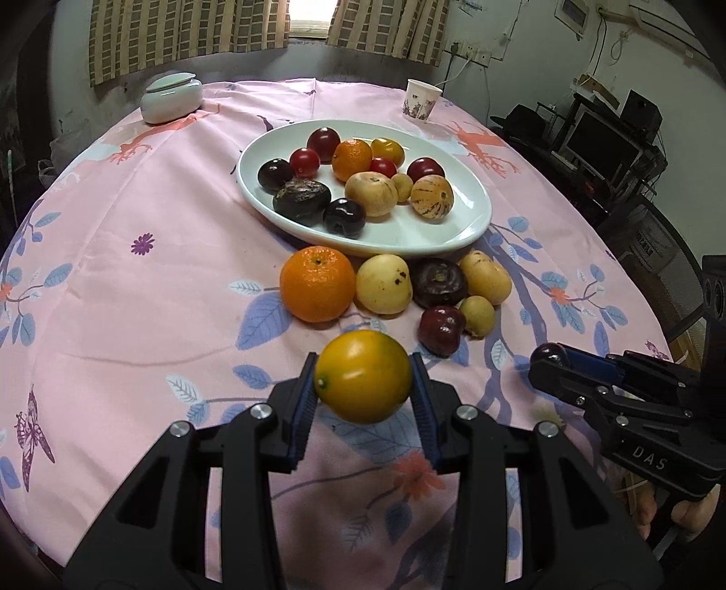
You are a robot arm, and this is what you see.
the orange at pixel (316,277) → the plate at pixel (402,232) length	11.3 cm.
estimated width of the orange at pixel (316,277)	4.4 cm.
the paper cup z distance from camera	43.8 cm.
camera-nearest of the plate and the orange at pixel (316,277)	The orange.
